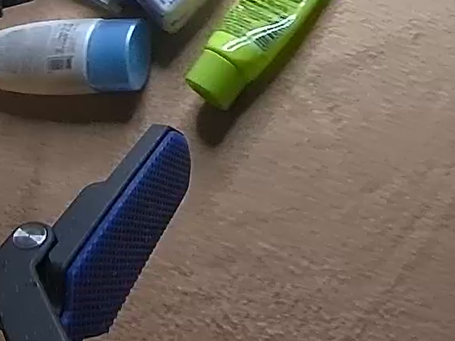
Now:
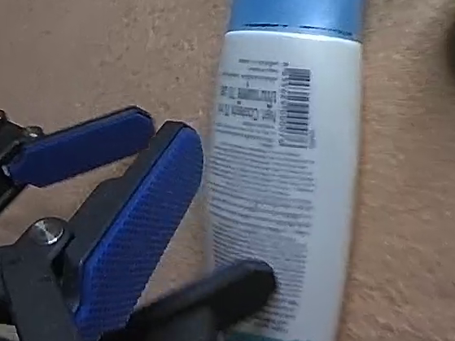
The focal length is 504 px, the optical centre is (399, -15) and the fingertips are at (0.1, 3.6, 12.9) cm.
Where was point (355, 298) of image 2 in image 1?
[162, 277]
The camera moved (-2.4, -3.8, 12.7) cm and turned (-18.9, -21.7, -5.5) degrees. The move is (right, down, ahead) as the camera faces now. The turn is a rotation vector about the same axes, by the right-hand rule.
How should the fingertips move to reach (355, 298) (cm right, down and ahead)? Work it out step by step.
In image 1: (162, 277)
Lens distortion: too large to triangulate
Depth ≈ 13.4 cm
Right of the camera ≈ -1.4 cm
Down from the camera ≈ 9.7 cm
From the fingertips = (right, down, depth) - fingertips = (-1.4, 9.7, 13.4) - (0.1, 3.6, 12.9) = (-1.5, 6.1, 0.5) cm
Is that point where the fingertips would close? no
